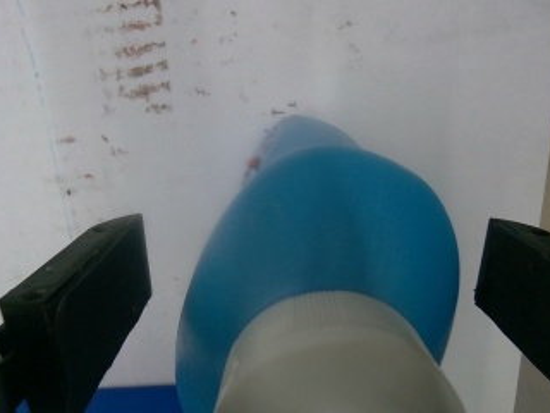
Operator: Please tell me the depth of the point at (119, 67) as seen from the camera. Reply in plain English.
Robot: The depth at the point at (119, 67) is 0.218 m.
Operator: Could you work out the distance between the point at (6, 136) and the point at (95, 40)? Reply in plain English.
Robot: The actual distance between the point at (6, 136) and the point at (95, 40) is close to 0.080 m.
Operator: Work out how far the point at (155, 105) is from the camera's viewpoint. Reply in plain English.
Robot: The point at (155, 105) sits 0.223 m from the camera.
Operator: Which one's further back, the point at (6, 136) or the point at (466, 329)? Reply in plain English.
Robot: Ranking the point at (6, 136) and the point at (466, 329) by depth, the farther comes out as the point at (466, 329).
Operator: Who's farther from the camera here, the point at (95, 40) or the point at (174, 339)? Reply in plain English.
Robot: When the point at (95, 40) and the point at (174, 339) are compared by camera distance, the farther is the point at (174, 339).
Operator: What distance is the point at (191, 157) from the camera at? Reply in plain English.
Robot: Measured from the camera, the point at (191, 157) is 0.230 m away.
